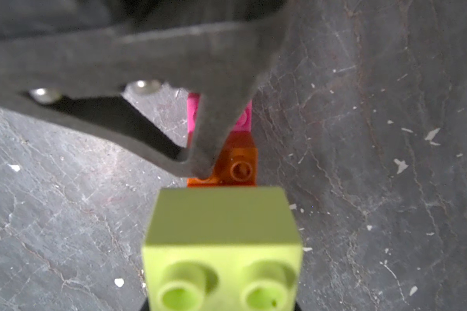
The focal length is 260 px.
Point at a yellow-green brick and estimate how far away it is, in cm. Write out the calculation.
Pixel: (222, 247)
Edge pixels: (145, 276), (298, 276)
Size in pixels = 298 − 145 = 153 px
Physical size ≈ 3.7 cm
Depth = focal length × physical size / size in pixels = 260 × 3.7 / 153 = 6.3 cm
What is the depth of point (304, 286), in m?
0.197
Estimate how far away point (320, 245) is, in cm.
18.5
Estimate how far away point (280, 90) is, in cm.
14.5
